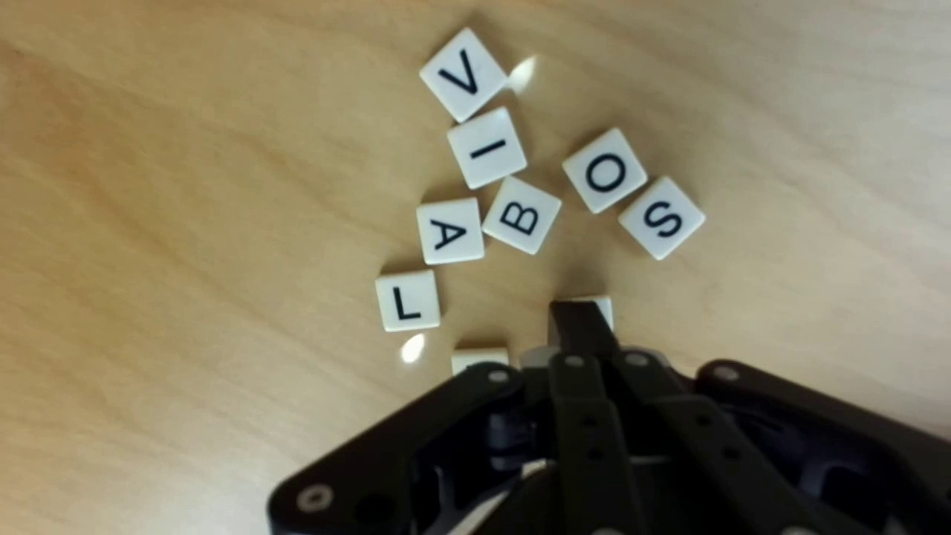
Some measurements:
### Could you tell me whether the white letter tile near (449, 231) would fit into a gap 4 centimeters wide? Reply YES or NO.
YES

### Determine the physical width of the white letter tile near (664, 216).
1.9 centimeters

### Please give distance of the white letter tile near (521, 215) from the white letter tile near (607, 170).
2.8 centimeters

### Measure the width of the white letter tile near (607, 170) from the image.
1.9 centimeters

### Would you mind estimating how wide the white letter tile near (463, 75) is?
1.9 centimeters

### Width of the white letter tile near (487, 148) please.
1.9 centimeters

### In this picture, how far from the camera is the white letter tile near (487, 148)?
15.8 centimeters

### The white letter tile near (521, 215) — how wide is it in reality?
1.9 centimeters

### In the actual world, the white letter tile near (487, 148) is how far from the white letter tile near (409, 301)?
5.3 centimeters

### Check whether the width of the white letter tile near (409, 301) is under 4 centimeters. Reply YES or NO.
YES

